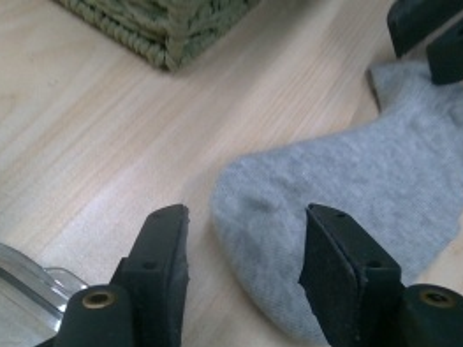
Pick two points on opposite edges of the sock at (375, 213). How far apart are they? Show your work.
Physical size ~ 6.2 cm
Edge pixels: (321, 136), (418, 274)
Size in pixels = sqrt((418 - 321)**2 + (274 - 136)**2) = 169 px
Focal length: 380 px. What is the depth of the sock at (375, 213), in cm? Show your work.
Distance from the camera = focal length * physical size / size in pixels = 380 * 6.2 / 169 = 13.9 cm
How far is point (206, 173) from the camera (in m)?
0.14
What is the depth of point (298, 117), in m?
0.16
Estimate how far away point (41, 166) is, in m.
0.12
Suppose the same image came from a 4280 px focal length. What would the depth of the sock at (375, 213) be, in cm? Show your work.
Distance from the camera = focal length * physical size / size in pixels = 4280 * 6.2 / 169 = 157.0 cm
